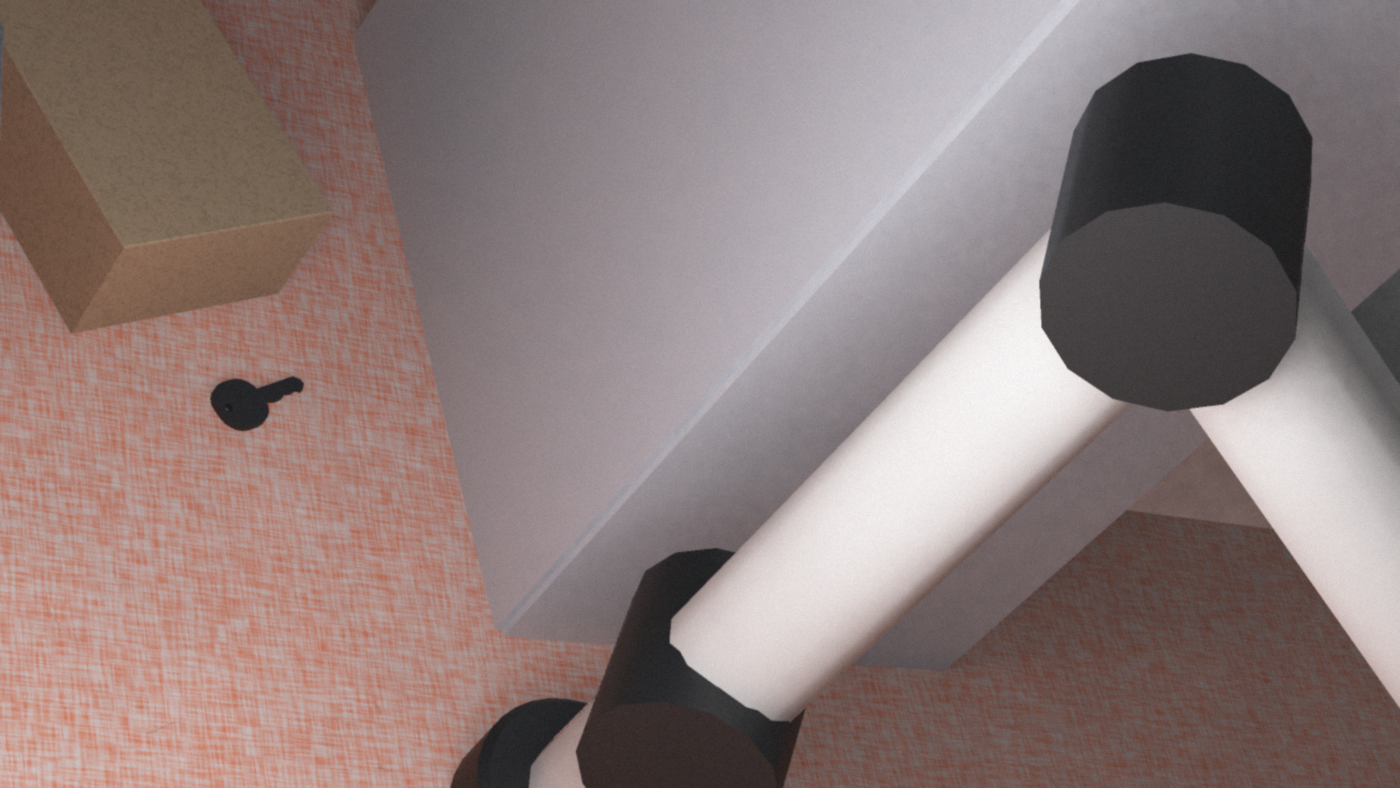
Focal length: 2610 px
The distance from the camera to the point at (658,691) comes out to 1.013 m.
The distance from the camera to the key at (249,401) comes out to 1.200 m.
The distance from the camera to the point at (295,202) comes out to 1.204 m.
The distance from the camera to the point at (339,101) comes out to 1.363 m.
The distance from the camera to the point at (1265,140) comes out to 0.853 m.
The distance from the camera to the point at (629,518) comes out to 1.143 m.
